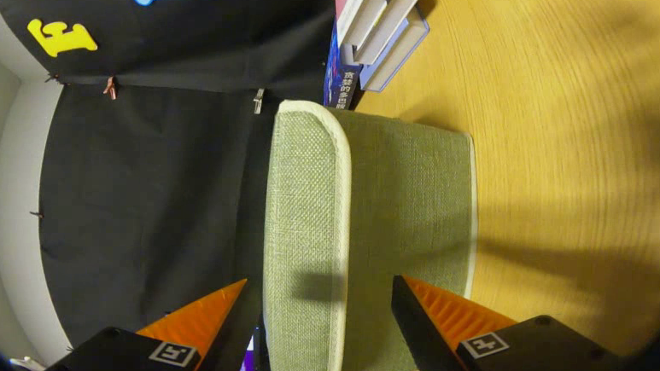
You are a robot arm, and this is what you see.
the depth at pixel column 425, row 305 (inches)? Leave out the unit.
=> 4.4
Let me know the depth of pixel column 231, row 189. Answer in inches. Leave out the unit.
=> 40.3
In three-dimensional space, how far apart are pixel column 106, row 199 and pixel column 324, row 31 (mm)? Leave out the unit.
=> 1133
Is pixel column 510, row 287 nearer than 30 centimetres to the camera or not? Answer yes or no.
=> yes
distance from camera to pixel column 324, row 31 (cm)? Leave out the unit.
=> 74.7
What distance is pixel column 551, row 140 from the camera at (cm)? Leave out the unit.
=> 15.4
